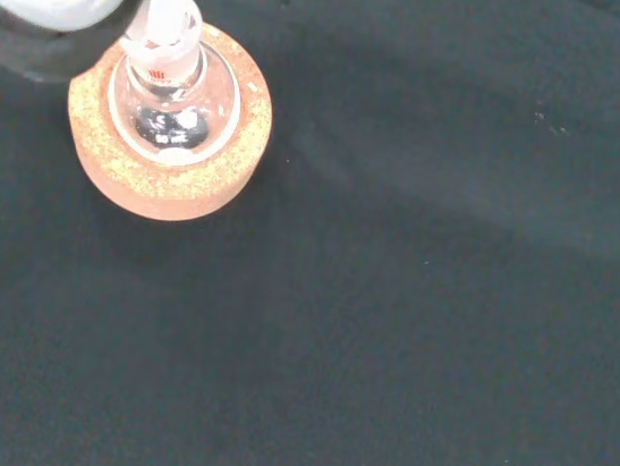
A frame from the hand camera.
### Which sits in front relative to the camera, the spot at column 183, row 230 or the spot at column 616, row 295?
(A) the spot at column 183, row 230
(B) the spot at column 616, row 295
(A) the spot at column 183, row 230

